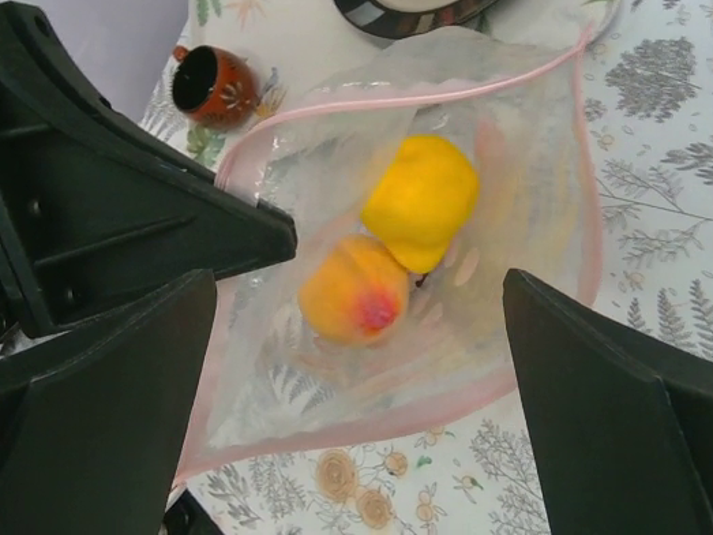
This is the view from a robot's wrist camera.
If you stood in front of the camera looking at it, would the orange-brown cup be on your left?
No
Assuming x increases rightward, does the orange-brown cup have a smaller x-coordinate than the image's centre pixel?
Yes
